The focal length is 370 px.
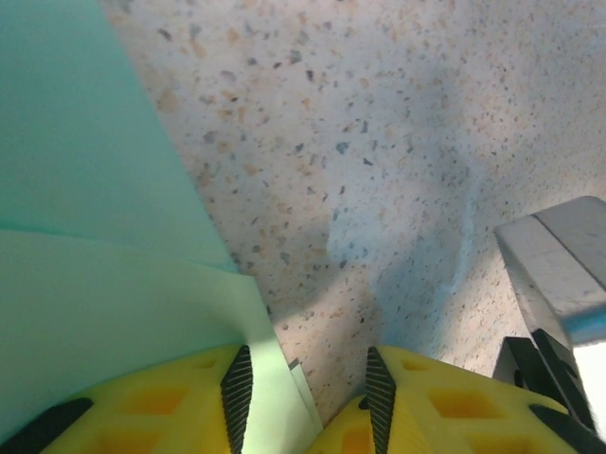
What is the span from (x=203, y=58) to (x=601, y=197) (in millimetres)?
407

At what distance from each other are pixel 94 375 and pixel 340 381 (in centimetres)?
8.6

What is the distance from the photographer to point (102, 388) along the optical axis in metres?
0.066

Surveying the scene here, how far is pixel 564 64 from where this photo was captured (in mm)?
192

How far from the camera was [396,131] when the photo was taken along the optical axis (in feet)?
0.369

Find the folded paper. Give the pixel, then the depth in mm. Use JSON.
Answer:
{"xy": [94, 236], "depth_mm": 63}

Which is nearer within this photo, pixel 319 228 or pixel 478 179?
pixel 319 228

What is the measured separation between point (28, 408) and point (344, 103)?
0.090 m

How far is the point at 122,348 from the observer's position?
6.9 cm

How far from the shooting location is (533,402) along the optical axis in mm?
62

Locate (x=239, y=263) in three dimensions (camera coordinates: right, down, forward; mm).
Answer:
(-15, 9, 86)

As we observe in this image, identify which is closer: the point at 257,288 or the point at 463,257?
the point at 257,288

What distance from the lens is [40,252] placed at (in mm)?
57

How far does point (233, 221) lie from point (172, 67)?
3.3 cm

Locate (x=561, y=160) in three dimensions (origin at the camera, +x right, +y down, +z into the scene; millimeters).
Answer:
(163, -42, 230)

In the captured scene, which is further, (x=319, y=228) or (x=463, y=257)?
(x=463, y=257)

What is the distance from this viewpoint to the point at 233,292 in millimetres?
86

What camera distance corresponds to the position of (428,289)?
155mm
